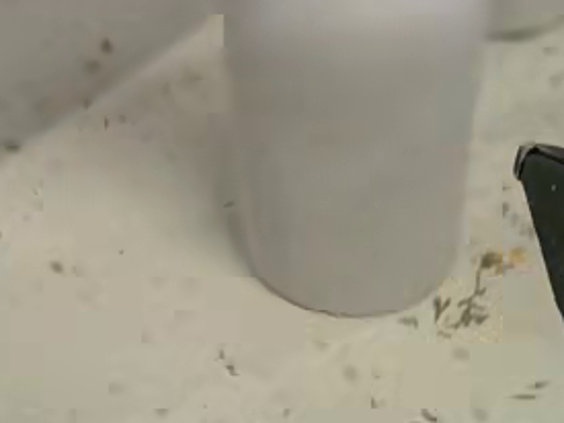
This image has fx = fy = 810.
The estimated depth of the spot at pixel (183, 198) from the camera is 12.6in.
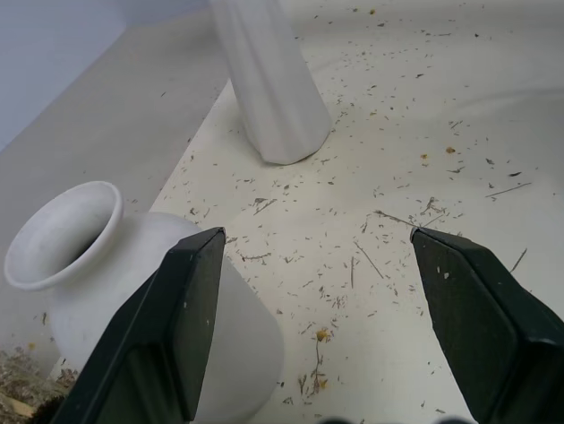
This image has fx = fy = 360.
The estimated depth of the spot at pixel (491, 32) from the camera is 14.0in.
